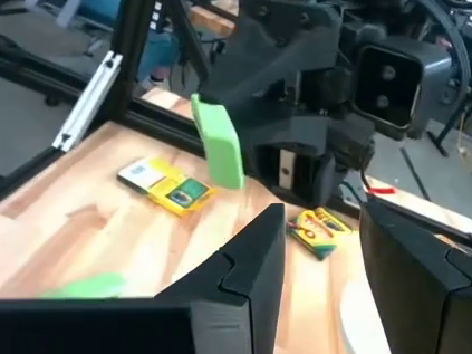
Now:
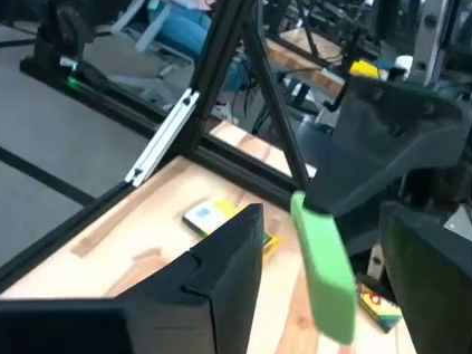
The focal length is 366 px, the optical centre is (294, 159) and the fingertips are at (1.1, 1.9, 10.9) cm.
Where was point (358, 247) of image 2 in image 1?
[256, 139]
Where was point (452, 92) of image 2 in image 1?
[327, 5]
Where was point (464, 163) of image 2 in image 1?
[343, 69]
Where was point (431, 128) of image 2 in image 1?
[308, 35]
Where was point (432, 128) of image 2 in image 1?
[309, 35]
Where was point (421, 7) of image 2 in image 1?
out of view
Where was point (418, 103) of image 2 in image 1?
[296, 14]
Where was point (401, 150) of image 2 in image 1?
[282, 52]
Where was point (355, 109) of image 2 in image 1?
[245, 25]
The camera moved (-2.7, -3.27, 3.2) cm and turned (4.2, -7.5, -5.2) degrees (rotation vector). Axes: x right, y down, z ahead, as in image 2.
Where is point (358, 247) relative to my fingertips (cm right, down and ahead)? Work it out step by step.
In image 1: (256, 139)
Lens distortion: small
With the camera's turn undone = (256, 139) rotated by (-4.2, 7.5, 5.2) degrees = (305, 165)
Shift in y = 165 - 247 = -82 px
Pixels from centre = 165 - 159 = 6 px
Depth = (focal length * move down - pixels from centre * move ahead) / shift = (366 * (-3.27) - 6 * 3.2) / (-82) = (-1196.82 - 19.2) / (-82) = -1216.02 / (-82) = 14.8 cm
Right of the camera = (x - centre x) * depth / focal length = (358 - 294) * 14.8 / 366 = 2.6 cm
Down from the camera = (y - centre y) * depth / focal length = (247 - 159) * 14.8 / 366 = 3.6 cm
From the fingertips = (right, down, depth) - fingertips = (2.6, 3.6, 14.8) - (1.1, 1.9, 10.9) = (1.5, 1.7, 3.9) cm
Between the fingers? no
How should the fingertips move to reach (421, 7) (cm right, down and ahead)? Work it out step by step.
In image 1: out of view, so can't triangulate
Estimated depth ≈ 16.6 cm
Right of the camera = (x - centre x) * depth / focal length = (421 - 294) * 16.6 / 366 = 5.8 cm
Down from the camera = (y - centre y) * depth / focal length = (7 - 159) * 16.6 / 366 = -6.9 cm
From the fingertips = (right, down, depth) - fingertips = (5.8, -6.9, 16.6) - (1.1, 1.9, 10.9) = (4.7, -8.8, 5.7) cm
Between the fingers? no
